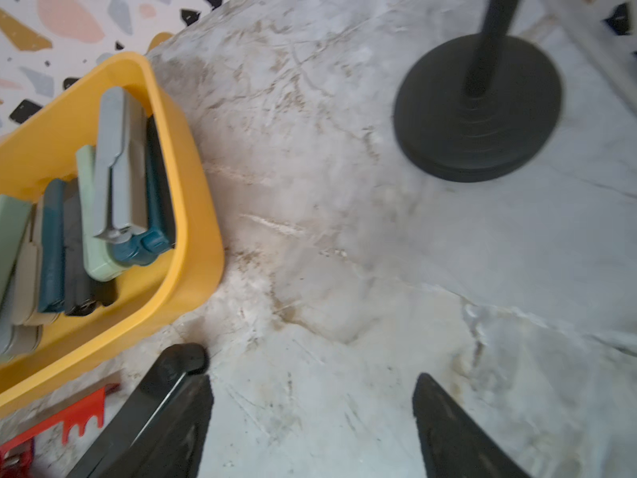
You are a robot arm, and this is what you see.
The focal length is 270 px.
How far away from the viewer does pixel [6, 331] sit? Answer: 26.1 cm
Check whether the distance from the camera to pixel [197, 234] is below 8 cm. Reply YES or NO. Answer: NO
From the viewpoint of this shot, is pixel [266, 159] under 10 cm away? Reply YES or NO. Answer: NO
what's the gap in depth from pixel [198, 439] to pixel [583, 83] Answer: 11.3 cm
